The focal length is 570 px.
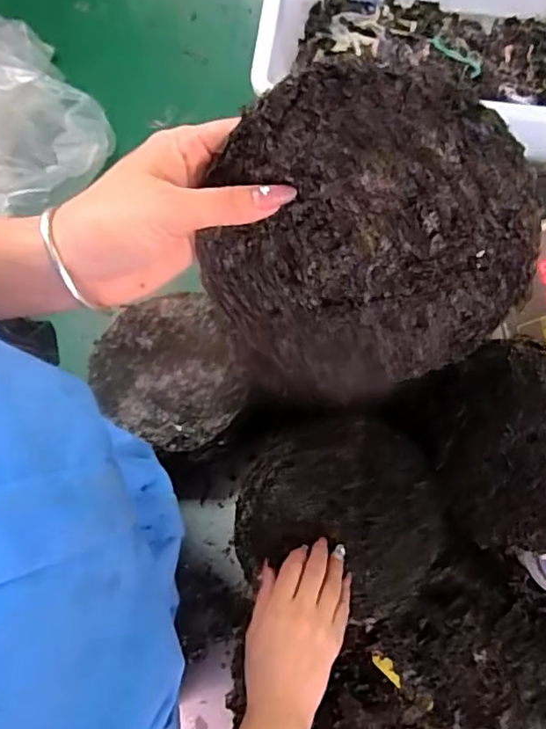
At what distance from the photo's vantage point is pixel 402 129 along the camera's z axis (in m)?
0.289

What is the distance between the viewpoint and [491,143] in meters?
0.289

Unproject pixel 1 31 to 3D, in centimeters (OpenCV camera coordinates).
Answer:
(-69.5, -86.1, 169.3)

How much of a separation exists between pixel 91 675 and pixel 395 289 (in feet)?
0.862

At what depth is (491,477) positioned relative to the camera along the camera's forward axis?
0.530 m

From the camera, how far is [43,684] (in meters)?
0.239

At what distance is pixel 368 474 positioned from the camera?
574 millimetres

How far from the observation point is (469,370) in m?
0.558

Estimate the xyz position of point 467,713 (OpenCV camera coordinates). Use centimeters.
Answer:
(23.4, 41.9, 62.1)

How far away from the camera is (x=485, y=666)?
2.077 ft

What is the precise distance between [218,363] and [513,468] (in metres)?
0.351

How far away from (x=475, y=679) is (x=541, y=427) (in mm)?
352

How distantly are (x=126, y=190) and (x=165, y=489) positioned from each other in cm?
29.0

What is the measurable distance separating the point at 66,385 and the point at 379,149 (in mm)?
202

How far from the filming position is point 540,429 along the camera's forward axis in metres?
0.486

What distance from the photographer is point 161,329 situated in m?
0.711

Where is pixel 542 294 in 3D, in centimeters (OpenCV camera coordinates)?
(26.8, -6.4, 53.7)

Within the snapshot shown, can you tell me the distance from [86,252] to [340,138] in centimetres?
13.8
